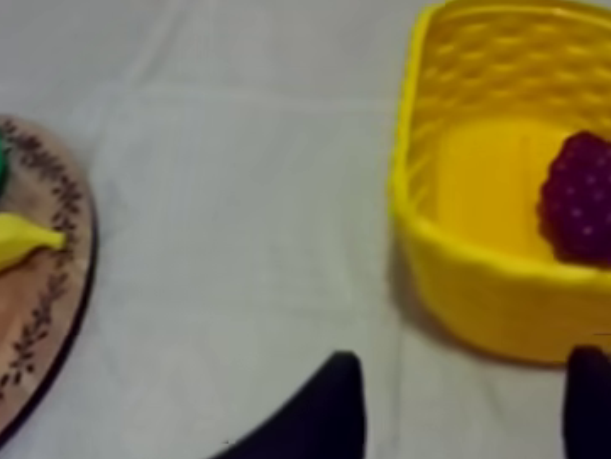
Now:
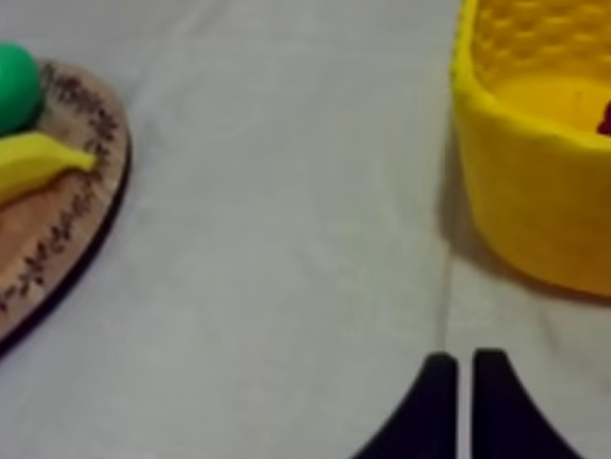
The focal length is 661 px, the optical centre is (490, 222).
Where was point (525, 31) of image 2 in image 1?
[472, 79]
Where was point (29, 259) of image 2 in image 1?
[17, 345]
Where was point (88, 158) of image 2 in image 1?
[58, 236]
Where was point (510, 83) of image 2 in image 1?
[457, 132]
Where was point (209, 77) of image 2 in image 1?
[165, 130]
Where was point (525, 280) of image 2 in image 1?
[472, 348]
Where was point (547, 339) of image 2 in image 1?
[492, 408]
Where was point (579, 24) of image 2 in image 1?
[526, 70]
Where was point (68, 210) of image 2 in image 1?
[45, 292]
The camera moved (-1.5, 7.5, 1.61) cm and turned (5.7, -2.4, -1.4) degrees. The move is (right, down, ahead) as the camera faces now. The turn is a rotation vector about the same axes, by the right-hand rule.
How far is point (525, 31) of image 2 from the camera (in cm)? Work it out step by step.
Match in image 1: (472, 79)
Lens distortion: too large to triangulate
Depth by eye ≈ 42.4 cm
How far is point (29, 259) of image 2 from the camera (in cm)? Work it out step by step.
Match in image 1: (17, 345)
Lens distortion: too large to triangulate
Depth by eye ≈ 29.2 cm
